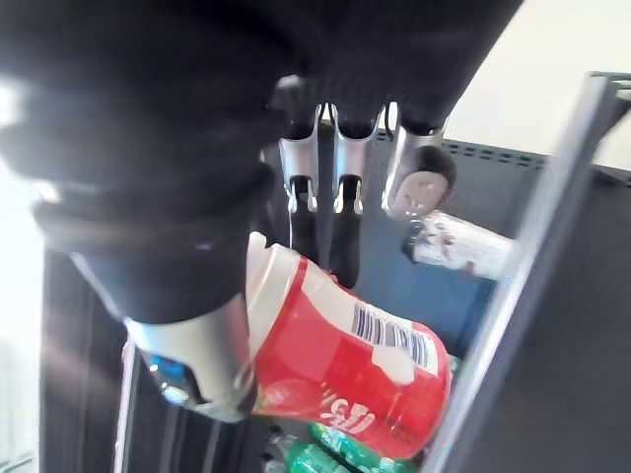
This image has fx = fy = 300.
The spot at pixel (400, 101) appears at a camera distance of 3 inches.
The red can near (345, 354) appears at a camera distance of 4 inches.
The spot at pixel (439, 109) appears at a camera distance of 3 inches.
The spot at pixel (90, 252) appears at a camera distance of 2 inches.
The spot at pixel (305, 222) appears at a camera distance of 7 inches.
The spot at pixel (122, 152) appears at a camera distance of 2 inches.
From where the picture was taken, the spot at pixel (403, 453) is about 5 inches away.
